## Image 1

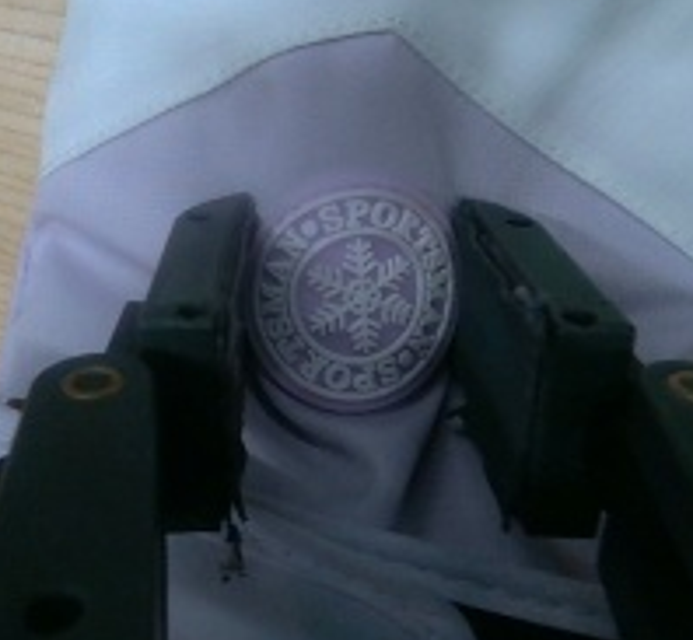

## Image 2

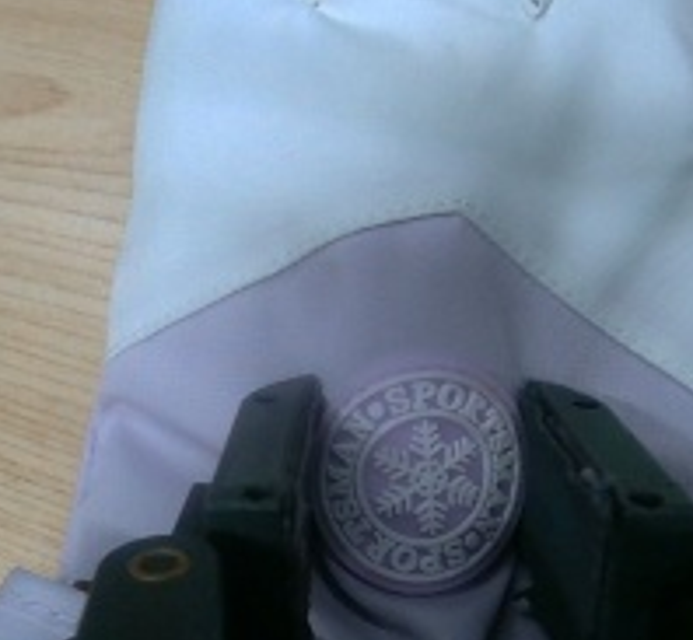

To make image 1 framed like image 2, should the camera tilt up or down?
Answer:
up
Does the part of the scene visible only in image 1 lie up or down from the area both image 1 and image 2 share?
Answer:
down
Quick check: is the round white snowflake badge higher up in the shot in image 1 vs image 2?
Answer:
yes
